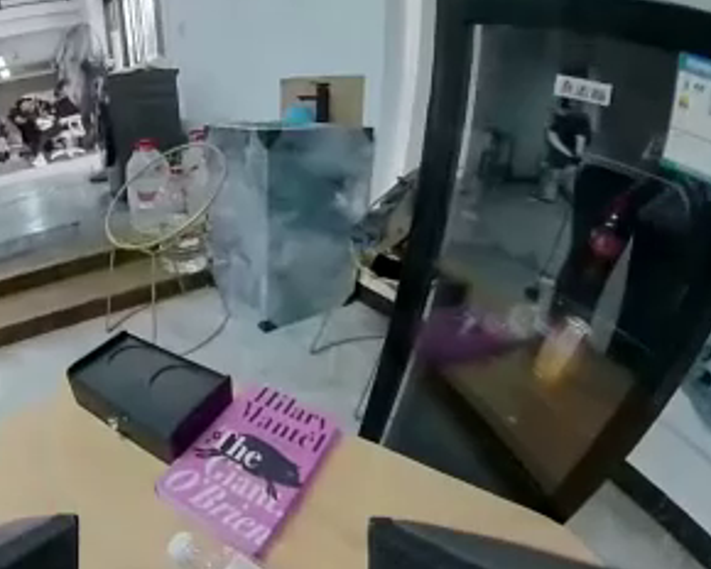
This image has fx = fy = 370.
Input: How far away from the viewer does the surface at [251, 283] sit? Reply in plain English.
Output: It's 1.52 m away.
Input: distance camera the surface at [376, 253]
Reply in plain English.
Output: Looks like 1.14 m.
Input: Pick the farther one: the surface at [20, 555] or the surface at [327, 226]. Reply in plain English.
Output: My answer is the surface at [327, 226].
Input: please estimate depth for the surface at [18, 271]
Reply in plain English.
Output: Its depth is about 1.39 m.
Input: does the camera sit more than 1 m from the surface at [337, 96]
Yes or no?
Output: yes
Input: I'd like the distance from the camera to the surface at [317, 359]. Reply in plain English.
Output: Depth: 1.43 m.
